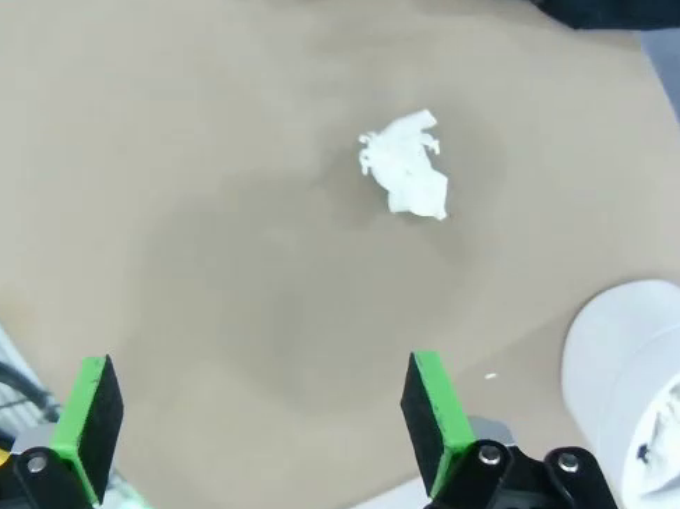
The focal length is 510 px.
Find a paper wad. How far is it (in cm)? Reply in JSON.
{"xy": [407, 170], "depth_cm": 34.5}
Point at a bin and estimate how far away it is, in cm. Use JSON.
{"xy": [668, 398], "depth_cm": 25.2}
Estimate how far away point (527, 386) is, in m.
0.386
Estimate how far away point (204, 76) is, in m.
0.349
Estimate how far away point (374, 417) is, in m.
0.405
